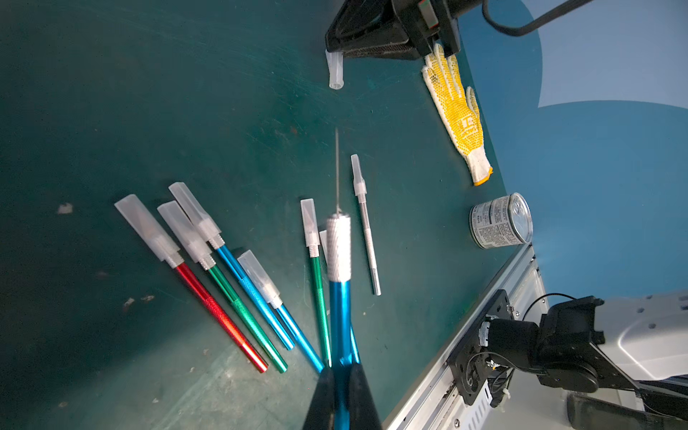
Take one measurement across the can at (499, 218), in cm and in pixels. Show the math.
True size ≈ 7.0 cm
Edges: (496, 198), (504, 246)
Apparent size = √((504 − 496)² + (246 − 198)²) = 49 px
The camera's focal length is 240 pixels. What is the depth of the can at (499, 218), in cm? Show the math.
Distance from the camera = focal length × true size ÷ apparent size = 240 × 7.0 ÷ 49 = 34.3 cm
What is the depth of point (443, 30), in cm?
17.2
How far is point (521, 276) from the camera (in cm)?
47.7
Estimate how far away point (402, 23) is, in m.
0.17
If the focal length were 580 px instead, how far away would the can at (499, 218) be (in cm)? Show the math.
Distance from the camera = focal length × true size ÷ apparent size = 580 × 7.0 ÷ 49 = 82.9 cm
